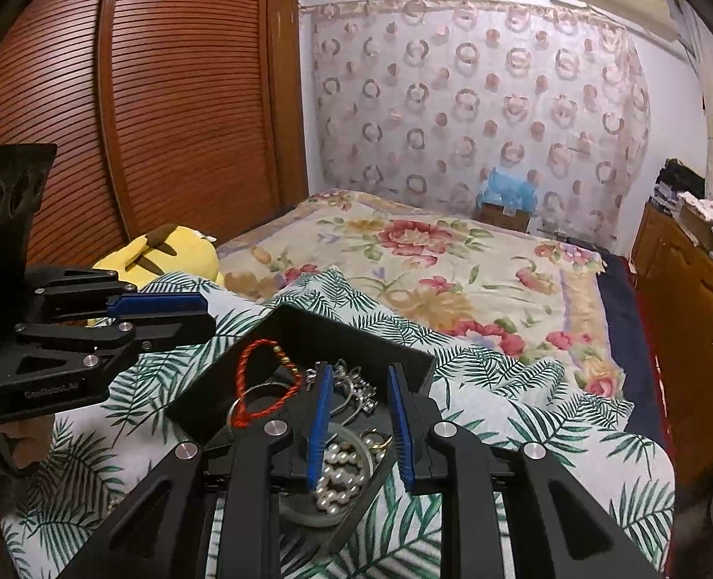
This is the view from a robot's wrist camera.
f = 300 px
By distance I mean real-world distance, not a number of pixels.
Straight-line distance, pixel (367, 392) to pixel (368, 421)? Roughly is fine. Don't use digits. Two centimetres.
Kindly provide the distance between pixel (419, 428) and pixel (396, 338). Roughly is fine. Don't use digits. Fifty-seven centimetres.
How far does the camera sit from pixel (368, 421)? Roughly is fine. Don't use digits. Twenty centimetres.
